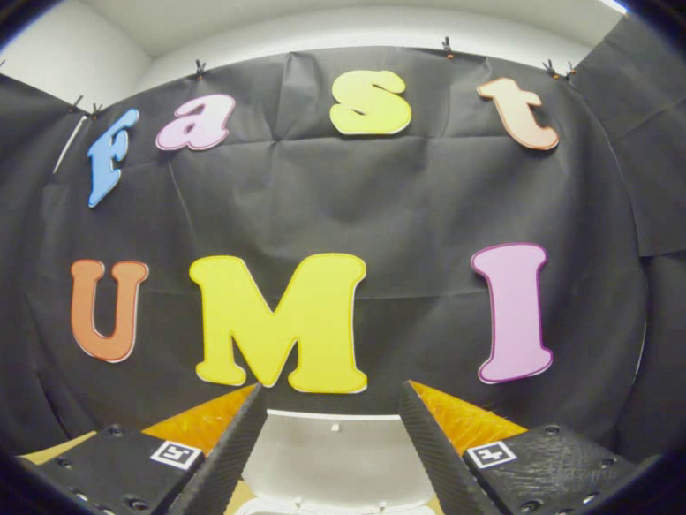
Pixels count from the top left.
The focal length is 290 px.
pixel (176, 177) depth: 55.7 cm
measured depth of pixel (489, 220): 49.1 cm
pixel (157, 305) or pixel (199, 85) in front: pixel (157, 305)
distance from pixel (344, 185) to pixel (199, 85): 63.3 cm
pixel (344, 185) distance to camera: 53.1 cm
